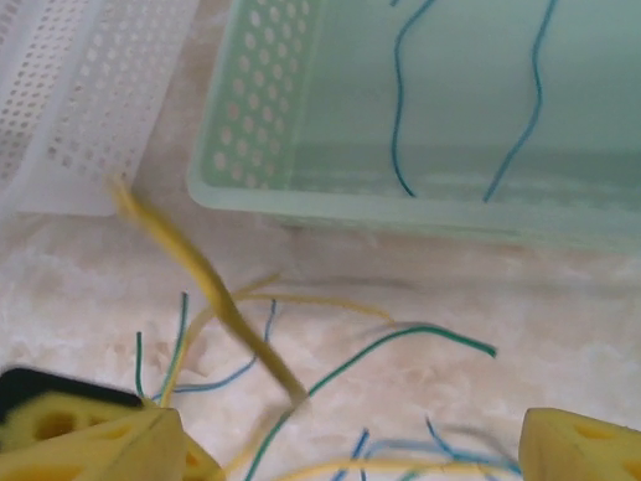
(1) Tell me which of pixel x=582, y=337 and pixel x=107, y=105 is more distant from the lens.
Solution: pixel x=107, y=105
(2) Which lies at the greater depth: pixel x=166, y=472 or pixel x=541, y=151?
Solution: pixel x=541, y=151
(3) Do you think pixel x=481, y=469 or pixel x=101, y=44 is closer to the camera?
Solution: pixel x=481, y=469
(4) Estimate the distance between the camera and pixel x=492, y=436. Round it.
Solution: around 9 inches
